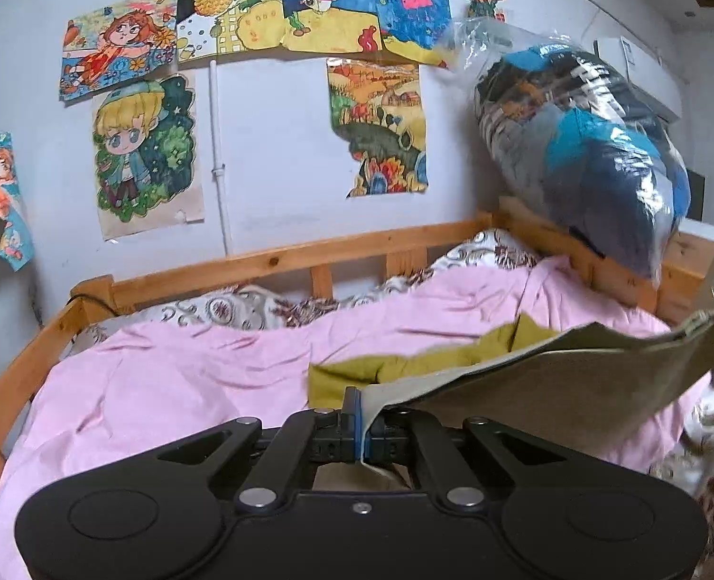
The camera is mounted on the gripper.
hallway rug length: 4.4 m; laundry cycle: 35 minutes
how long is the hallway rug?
4.4 m
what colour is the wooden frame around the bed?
the bed frame is an orangey brown.
Compute the depth of the pink sheet @ (178, 381) in camera coordinates. Use a full sentence.
The photo places the pink sheet @ (178, 381) at a depth of 17.3 inches.
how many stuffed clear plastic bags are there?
just one
Distance of the spot at (229, 441) from the lens? Use a full sentence.
From the lens, the spot at (229, 441) is about 3.2 inches away.
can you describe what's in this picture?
a black gripper holds a piece of greenish-brown cloth over a wooden bed with pink bedding, with colourful drawings on the wall and a stuffed clear plastic bag at the right.
